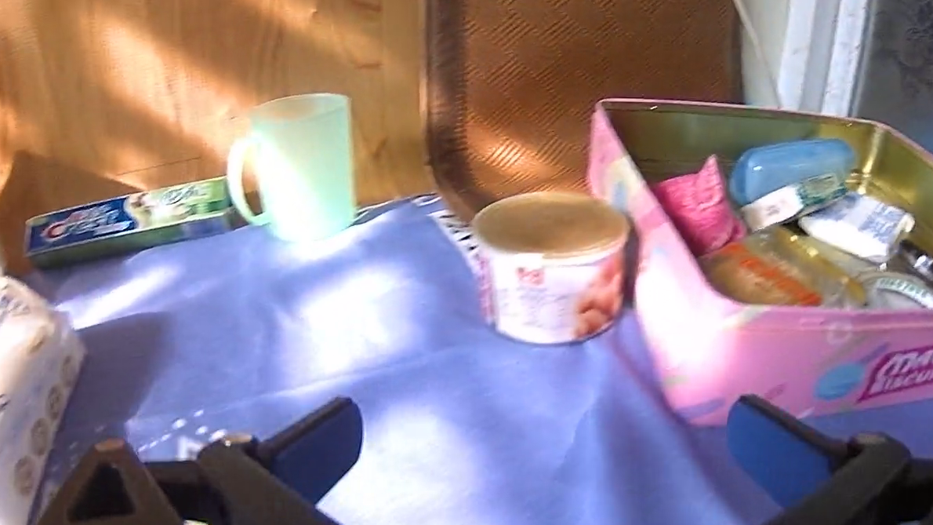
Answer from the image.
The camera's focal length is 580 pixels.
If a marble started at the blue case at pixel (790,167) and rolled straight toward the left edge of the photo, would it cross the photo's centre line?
Yes.
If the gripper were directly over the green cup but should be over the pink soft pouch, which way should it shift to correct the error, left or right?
Right.
